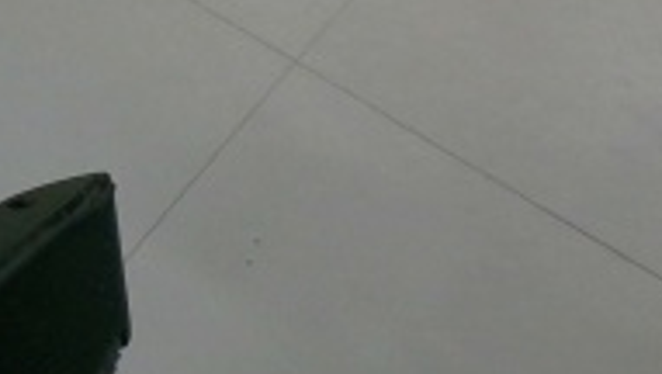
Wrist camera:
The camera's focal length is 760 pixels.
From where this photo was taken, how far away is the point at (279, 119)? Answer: 0.203 meters from the camera.
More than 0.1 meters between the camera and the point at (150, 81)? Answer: yes
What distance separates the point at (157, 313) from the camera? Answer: Its depth is about 0.187 meters.
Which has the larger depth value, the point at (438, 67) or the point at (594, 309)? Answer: The point at (438, 67), by depth.
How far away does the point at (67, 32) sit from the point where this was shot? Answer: Estimated at 0.222 meters.
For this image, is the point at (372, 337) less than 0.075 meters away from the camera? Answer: no
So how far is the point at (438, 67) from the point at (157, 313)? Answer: Close to 0.095 meters.
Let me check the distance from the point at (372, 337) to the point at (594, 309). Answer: It comes to 0.053 meters.
